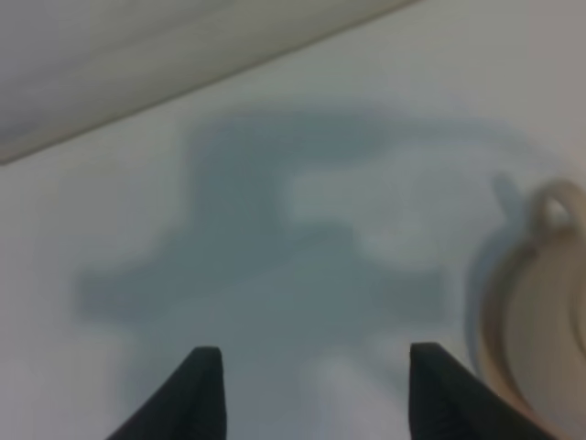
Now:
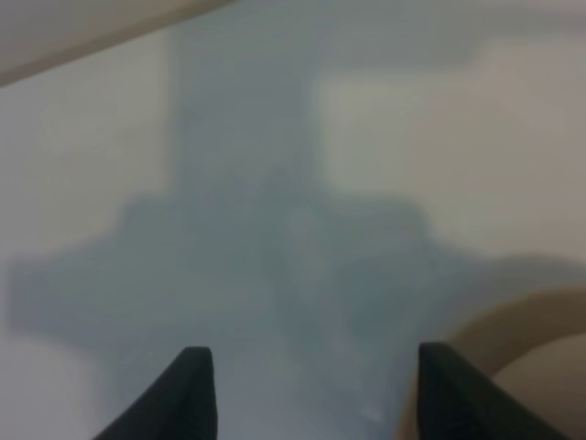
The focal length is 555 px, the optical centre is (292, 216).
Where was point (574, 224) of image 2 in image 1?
[557, 163]
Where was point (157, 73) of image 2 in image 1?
[294, 93]
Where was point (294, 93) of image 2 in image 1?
[380, 100]
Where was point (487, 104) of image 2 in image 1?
[500, 100]
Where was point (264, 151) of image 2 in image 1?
[364, 133]
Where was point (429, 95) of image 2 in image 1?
[465, 97]
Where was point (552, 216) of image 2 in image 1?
[544, 160]
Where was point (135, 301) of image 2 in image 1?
[293, 219]
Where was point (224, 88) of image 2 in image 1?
[337, 99]
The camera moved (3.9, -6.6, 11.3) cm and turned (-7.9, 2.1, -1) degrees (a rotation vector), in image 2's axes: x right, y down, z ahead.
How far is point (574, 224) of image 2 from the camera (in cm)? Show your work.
Same point in image 1: (557, 163)
Lens distortion: small
With the camera's turn undone = (557, 163) rotated by (7.9, -2.1, 1) degrees = (540, 90)
Disparity in y = 90 - 224 = -134 px
Pixels from centre = 90 - 216 = -126 px
Depth = (focal length * move down - pixels from centre * move ahead) / disparity = (555 * (-6.6) - (-126) * 11.3) / (-134) = (-3663 - (-1423.8)) / (-134) = -2239.2 / (-134) = 16.7 cm
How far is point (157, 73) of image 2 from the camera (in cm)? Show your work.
Same point in image 1: (294, 93)
Lens distortion: small
With the camera's turn undone = (294, 93) rotated by (7.9, -2.1, 1) degrees = (276, 9)
Disparity in x = 276 - 157 = 119 px
Pixels from centre = 276 - 292 = -16 px
Depth = (focal length * move right - pixels from centre * move ahead) / disparity = (555 * 3.9 - (-16) * 11.3) / 119 = (2164.5 - (-180.8)) / 119 = 2345.3 / 119 = 19.7 cm
